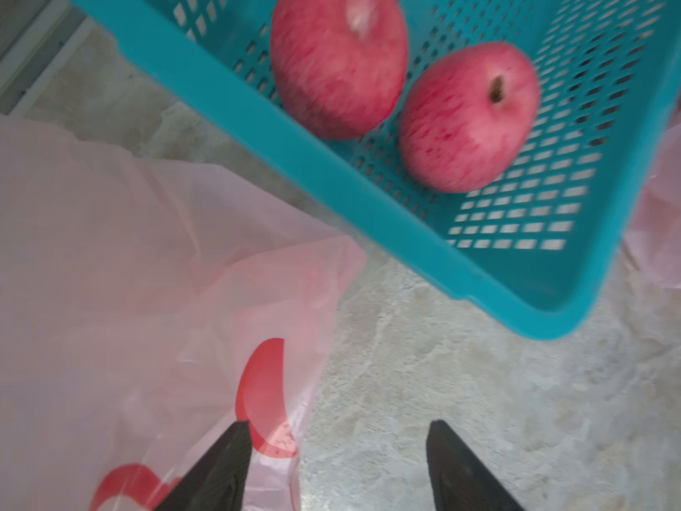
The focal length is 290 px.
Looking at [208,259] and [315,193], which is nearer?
[315,193]

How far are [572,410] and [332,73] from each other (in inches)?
12.59

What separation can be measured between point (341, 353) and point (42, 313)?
0.173m

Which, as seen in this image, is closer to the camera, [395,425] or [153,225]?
[153,225]

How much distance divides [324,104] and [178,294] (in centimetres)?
13.3

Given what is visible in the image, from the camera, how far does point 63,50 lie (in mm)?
167

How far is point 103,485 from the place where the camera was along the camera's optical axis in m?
0.159

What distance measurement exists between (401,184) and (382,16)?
0.311 ft

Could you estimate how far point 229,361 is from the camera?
0.178 m

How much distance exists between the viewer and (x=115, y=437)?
162 mm

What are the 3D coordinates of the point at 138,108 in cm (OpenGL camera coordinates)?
(-12.0, 8.2, -17.4)

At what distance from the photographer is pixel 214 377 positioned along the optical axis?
0.577ft

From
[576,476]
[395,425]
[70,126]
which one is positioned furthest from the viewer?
[576,476]

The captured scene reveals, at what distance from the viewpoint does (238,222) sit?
184 millimetres

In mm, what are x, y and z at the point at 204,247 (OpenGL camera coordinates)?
(-85, 4, -178)

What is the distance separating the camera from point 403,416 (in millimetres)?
207

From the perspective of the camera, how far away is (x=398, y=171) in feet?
0.701

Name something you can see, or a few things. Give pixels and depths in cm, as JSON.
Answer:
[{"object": "printed pink bag", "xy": [76, 265], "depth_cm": 16.2}, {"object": "teal basket", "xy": [297, 145], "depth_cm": 9.7}, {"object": "red apple", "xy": [340, 67], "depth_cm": 14.1}, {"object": "worktop", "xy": [474, 399], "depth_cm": 22.4}]
